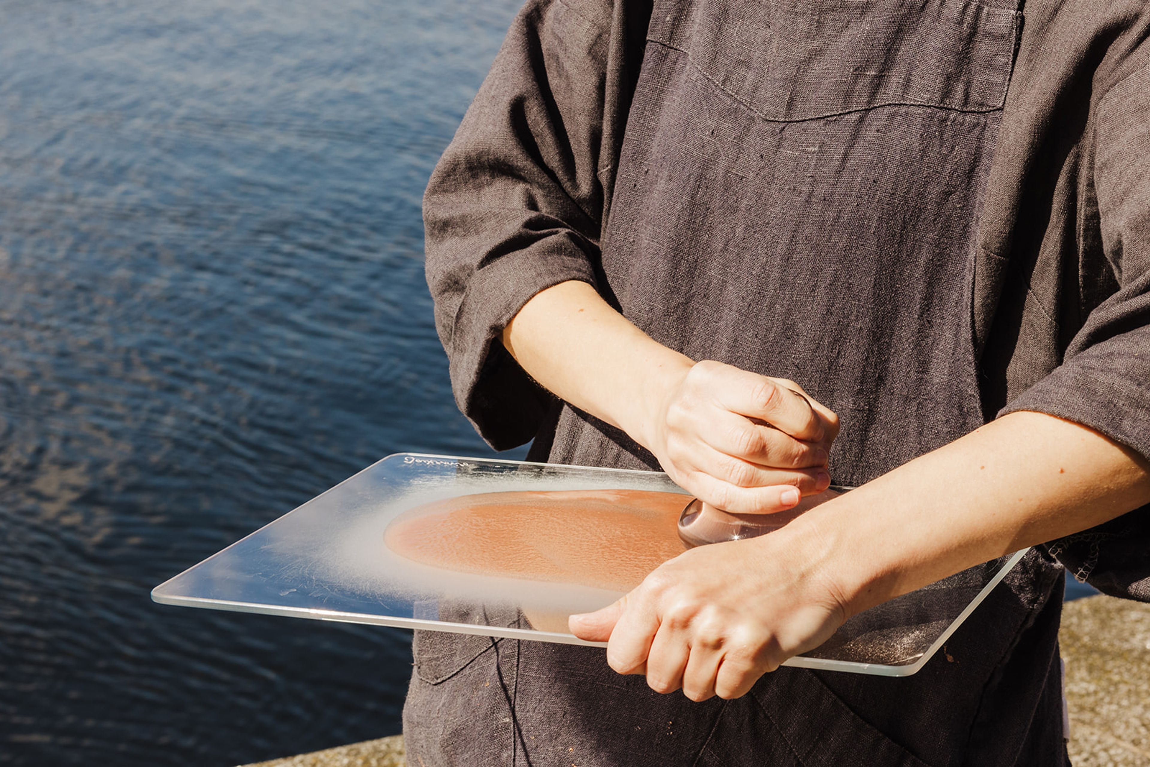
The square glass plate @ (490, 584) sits 82 centimetres from the camera.
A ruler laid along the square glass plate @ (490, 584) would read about 42 centimetres.
